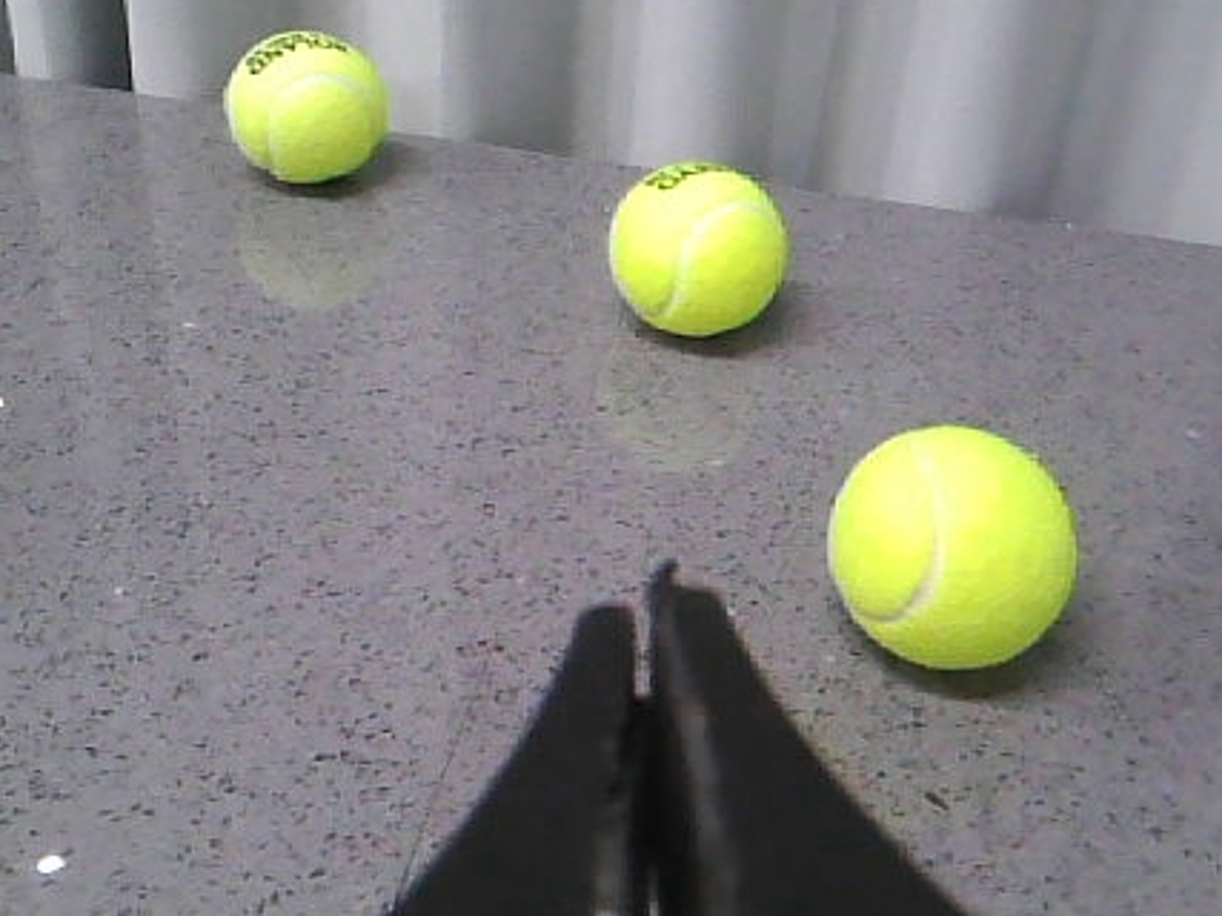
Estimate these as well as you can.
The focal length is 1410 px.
The Wilson tennis ball near <301, 98> stays where it is. Does the yellow ball near <951, 536> need to be moved left or right to reach it? left
For reaching the yellow ball near <951, 536>, does the Wilson tennis ball near <301, 98> go up or down in the picture? down
What is the depth of the yellow ball near <951, 536> relative to the Wilson tennis ball near <301, 98>, as seen from the camera: closer or farther? closer
